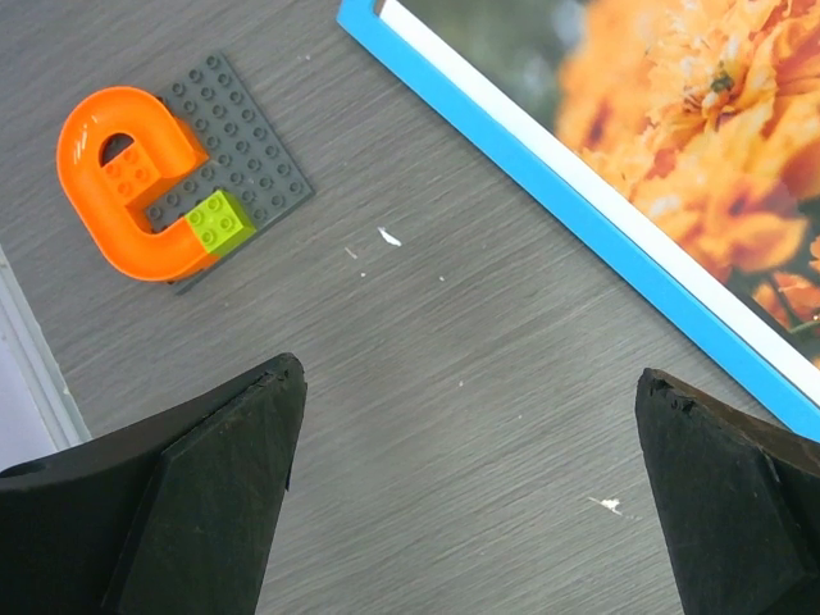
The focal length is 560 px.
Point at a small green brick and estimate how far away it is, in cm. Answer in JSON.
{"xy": [223, 227], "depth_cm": 37.0}
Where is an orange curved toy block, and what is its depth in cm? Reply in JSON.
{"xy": [113, 188], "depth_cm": 38.0}
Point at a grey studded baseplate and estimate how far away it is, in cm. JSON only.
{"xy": [249, 169], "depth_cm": 38.8}
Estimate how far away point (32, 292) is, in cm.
41.8
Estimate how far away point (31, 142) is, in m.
0.42
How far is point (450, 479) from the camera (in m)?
0.38
